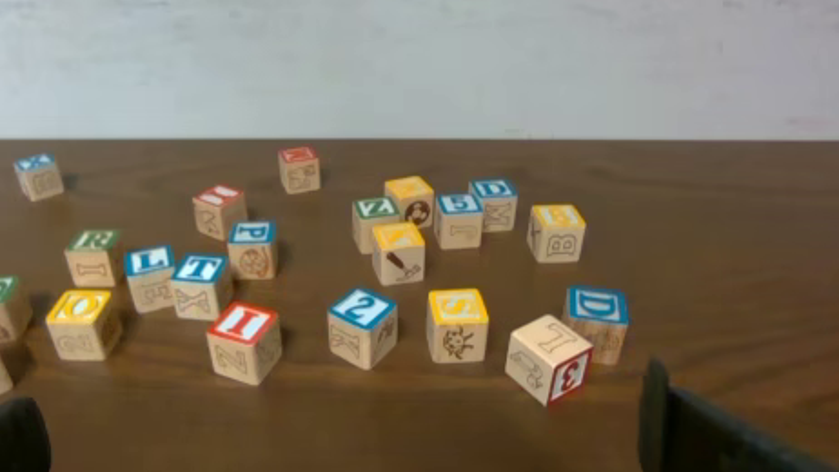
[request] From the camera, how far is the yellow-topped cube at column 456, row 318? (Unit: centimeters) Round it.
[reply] 32 cm, roughly.
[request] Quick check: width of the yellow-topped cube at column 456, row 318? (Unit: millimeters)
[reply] It measures about 32 mm.
